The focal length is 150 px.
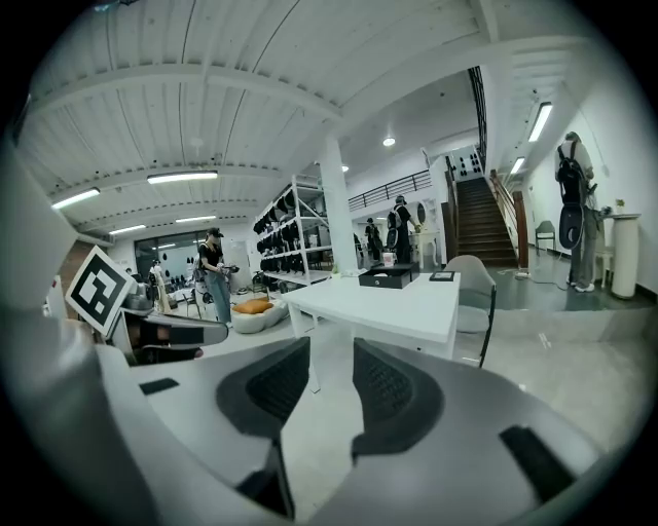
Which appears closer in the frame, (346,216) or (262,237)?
(346,216)

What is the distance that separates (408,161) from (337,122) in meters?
6.09

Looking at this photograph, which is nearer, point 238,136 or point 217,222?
point 238,136

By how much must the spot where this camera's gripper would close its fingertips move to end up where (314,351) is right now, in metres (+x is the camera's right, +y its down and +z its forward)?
(-0.178, 0.861, 1.349)

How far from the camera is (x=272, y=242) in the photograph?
101.58 inches

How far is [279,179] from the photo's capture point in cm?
324.1

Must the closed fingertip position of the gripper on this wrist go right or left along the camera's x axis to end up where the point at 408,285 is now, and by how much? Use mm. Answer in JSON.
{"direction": "right", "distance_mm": 366}

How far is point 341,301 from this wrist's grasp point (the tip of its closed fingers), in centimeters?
54.1

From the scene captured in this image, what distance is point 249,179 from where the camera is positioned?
3.27 m

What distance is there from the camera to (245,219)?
574.1 centimetres

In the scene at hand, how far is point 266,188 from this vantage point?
3.98 m

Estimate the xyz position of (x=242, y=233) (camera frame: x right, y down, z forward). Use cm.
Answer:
(-365.1, -118.2, 572.7)

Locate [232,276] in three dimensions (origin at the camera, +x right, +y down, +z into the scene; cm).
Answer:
(-389.2, 55.4, 546.9)

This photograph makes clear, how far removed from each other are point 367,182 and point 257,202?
5.56 m

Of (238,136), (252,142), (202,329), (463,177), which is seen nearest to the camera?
(202,329)

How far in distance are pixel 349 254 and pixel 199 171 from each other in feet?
9.37

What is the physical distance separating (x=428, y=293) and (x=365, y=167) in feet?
26.76

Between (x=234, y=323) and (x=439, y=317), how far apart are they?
248.8 centimetres

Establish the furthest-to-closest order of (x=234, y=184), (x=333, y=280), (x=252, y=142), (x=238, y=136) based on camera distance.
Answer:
(x=234, y=184)
(x=252, y=142)
(x=238, y=136)
(x=333, y=280)

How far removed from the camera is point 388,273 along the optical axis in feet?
2.69

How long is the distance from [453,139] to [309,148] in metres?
6.53

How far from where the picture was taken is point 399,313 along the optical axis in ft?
1.43

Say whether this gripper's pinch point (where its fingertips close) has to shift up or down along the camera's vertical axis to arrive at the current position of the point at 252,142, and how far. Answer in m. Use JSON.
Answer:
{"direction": "up", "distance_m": 2.066}

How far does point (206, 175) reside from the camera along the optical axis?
2.02 meters

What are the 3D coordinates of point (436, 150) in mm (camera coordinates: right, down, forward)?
(4525, -4883, 5095)

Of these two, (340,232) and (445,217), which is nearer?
(340,232)

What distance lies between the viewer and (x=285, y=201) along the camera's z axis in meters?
1.95
